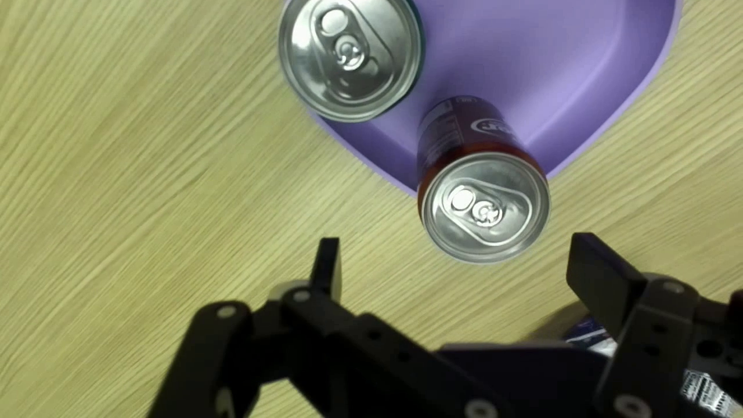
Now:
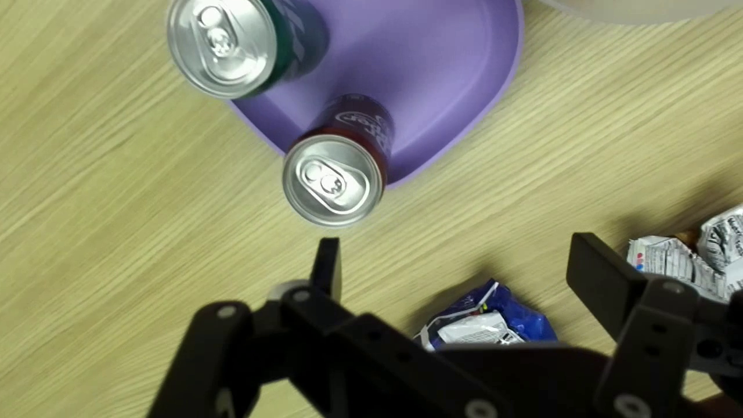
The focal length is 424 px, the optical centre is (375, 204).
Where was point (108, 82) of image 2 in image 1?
[175, 114]
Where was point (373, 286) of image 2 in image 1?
[482, 309]
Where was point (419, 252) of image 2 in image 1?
[535, 268]
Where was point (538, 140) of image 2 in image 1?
[680, 125]
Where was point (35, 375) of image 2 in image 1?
out of view
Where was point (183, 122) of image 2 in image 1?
[261, 150]
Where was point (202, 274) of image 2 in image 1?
hidden
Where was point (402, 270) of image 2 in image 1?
[516, 289]
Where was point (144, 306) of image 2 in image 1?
hidden
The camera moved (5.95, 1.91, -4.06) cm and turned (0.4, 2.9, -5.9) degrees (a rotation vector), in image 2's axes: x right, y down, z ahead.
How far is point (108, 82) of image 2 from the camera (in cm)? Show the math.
Match in image 1: (175, 114)
Lens distortion: small
Without the rotation = (175, 114) rotated by (-0.4, -2.9, 5.9) degrees = (159, 93)
Shift in x = 159 − 108 = 51 px
Pixels from centre = 159 − 375 = -216 px
Depth = (focal length × move right − pixels from centre × move ahead) ÷ shift = (424 × 5.95 − (-216) × (-4.06)) ÷ 51 = (2522.8 − 876.96) ÷ 51 = 1645.84 ÷ 51 = 32.3 cm
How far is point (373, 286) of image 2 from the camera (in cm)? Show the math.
Match in image 1: (482, 309)
Lens distortion: small
Without the rotation = (482, 309) rotated by (-0.4, -2.9, 5.9) degrees = (448, 320)
Shift in x = 448 − 373 = 75 px
Pixels from centre = 448 − 375 = 73 px
Depth = (focal length × move right − pixels from centre × move ahead) ÷ shift = (424 × 5.95 − 73 × (-4.06)) ÷ 75 = (2522.8 − (-296.38)) ÷ 75 = 2819.18 ÷ 75 = 37.6 cm
